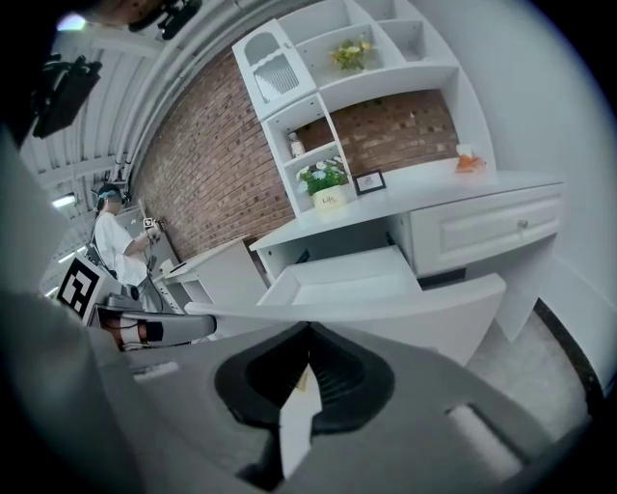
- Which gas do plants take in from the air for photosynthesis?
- Plants take in carbon dioxide for photosynthesis.
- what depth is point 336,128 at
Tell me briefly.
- Depth: 0.728 m.
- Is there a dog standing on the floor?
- No, there isn't one.
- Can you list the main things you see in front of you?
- I can see a white desk with drawers and shelves, potted flowers, a small picture frame, a brick wall and a person in a white shirt.
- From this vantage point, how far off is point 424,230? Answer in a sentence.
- Its depth is about 0.241 m.
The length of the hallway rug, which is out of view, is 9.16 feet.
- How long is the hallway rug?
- The hallway rug is 9.16 feet long.
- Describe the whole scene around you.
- A white desk with a tall shelf unit stands against a brick wall, with flowers and small decorations on it. One drawer is pulled open, and the gripper is in the foreground. To the left, a person in a white shirt and dark headwear stands under a white ceiling with pipes.
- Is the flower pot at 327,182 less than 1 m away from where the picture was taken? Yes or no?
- yes
